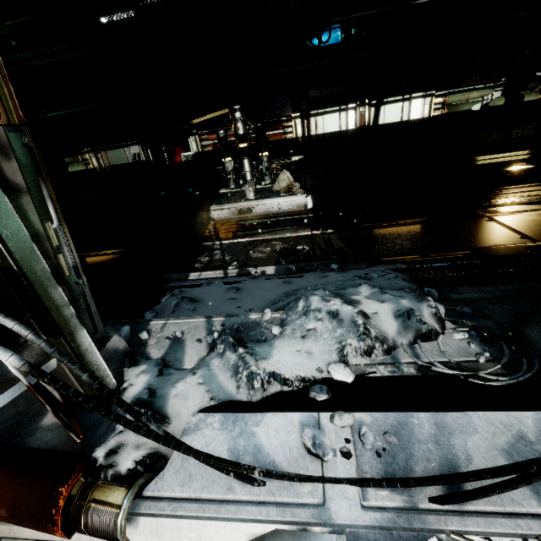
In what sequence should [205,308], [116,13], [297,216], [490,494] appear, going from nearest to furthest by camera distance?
1. [490,494]
2. [205,308]
3. [116,13]
4. [297,216]

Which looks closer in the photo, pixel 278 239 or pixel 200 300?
pixel 200 300

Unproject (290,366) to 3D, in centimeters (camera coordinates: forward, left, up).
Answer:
(220, -16, -78)

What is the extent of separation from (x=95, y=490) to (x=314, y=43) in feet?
29.1

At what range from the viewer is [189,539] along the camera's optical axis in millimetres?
1449

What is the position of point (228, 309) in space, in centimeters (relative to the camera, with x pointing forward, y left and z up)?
(376, 58, -55)

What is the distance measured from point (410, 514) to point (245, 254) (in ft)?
15.4

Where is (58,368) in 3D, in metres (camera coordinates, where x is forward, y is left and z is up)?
(2.12, 1.66, -0.77)

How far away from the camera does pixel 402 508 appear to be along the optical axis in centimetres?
138

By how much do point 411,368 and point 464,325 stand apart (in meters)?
0.76

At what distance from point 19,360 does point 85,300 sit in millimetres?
974

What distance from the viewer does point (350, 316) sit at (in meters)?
2.37

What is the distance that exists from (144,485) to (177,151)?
37.0 ft

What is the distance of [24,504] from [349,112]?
9.75m

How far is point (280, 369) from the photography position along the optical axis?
7.01 ft

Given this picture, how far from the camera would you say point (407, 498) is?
1416 mm

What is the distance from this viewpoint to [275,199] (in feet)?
25.5

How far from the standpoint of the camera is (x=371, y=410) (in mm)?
1857

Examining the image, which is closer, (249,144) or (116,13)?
(116,13)

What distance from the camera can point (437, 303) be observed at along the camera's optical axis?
264cm

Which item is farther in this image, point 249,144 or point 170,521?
point 249,144

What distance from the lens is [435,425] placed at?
5.62 feet

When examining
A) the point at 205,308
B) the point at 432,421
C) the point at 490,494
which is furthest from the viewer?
the point at 205,308
